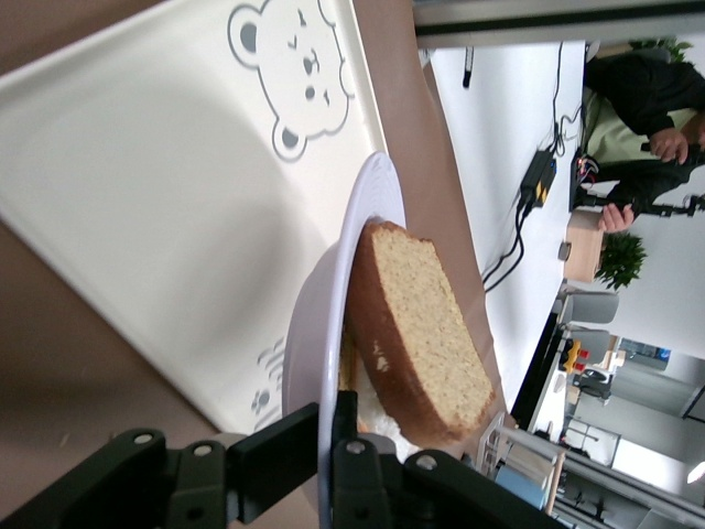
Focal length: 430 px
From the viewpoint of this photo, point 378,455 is 11.6 cm away.
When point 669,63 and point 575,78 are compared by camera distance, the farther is point 669,63.
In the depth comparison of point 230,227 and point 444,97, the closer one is point 230,227.
